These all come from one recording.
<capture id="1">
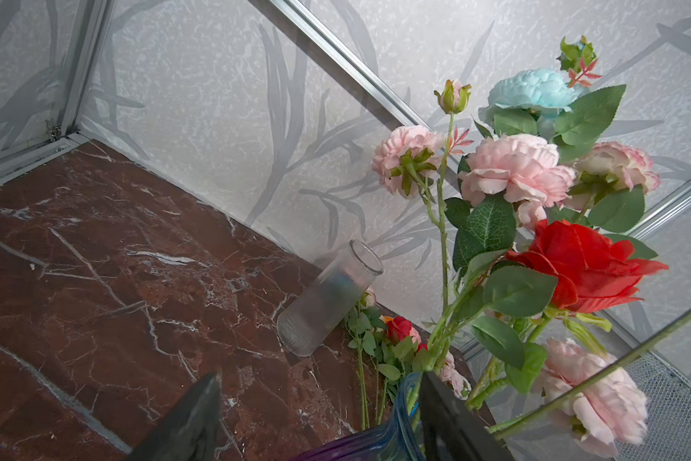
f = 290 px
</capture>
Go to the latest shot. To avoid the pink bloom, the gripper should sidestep left.
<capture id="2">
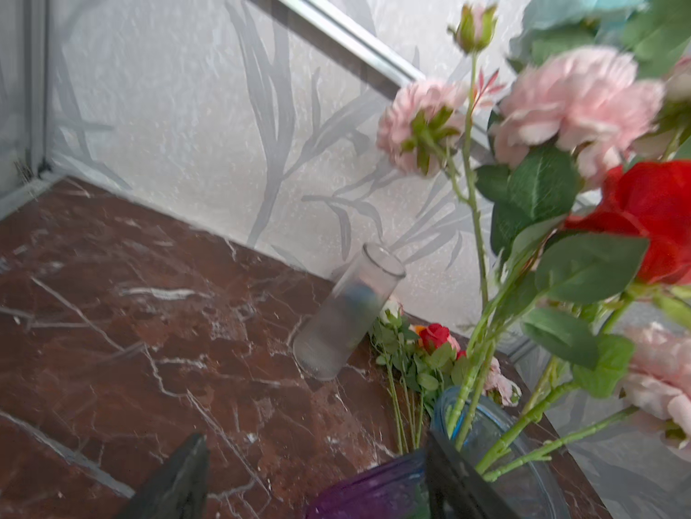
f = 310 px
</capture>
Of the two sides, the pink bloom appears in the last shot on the right.
